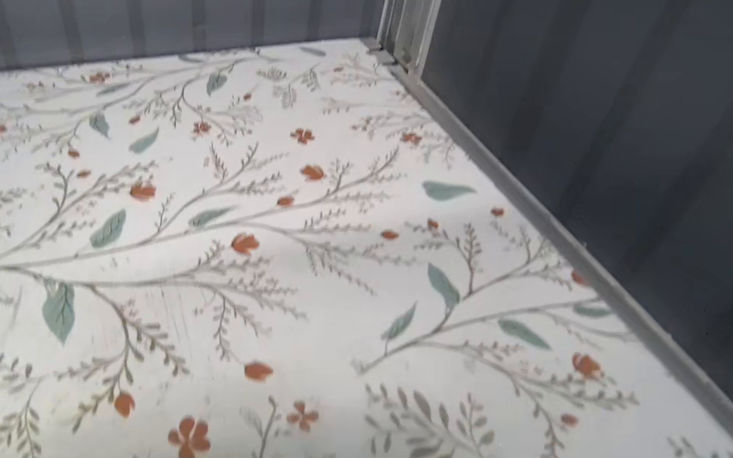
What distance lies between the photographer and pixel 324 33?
49.5cm

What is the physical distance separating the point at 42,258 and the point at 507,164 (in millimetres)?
353

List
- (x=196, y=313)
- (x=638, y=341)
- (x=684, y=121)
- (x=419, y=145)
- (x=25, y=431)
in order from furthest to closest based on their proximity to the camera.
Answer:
(x=419, y=145), (x=684, y=121), (x=638, y=341), (x=196, y=313), (x=25, y=431)

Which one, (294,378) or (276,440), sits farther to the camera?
(294,378)

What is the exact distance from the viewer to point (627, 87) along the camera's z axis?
0.337 meters

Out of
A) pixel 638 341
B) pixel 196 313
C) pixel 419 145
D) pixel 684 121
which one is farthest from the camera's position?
pixel 419 145

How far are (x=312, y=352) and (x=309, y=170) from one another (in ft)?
0.424

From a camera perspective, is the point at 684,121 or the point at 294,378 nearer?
the point at 294,378

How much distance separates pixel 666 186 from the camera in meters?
0.325

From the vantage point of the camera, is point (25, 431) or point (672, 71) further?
point (672, 71)

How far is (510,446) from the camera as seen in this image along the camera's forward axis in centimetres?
20.6

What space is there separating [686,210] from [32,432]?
343 mm

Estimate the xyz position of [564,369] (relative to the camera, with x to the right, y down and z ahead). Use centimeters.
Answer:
(8.2, 5.8, 23.9)

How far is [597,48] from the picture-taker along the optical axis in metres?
0.352

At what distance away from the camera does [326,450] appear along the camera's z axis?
7.31 inches

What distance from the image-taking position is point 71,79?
344 mm

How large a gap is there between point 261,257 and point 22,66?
1.049 ft

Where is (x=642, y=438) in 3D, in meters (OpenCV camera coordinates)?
(0.104, 0.078, 0.222)

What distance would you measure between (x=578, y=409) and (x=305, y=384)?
112 millimetres

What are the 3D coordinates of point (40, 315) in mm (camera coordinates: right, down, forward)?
(-152, 38, 196)

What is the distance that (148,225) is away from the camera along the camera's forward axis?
0.250 metres

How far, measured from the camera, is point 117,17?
0.394 meters

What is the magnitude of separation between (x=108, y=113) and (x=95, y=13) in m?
0.127
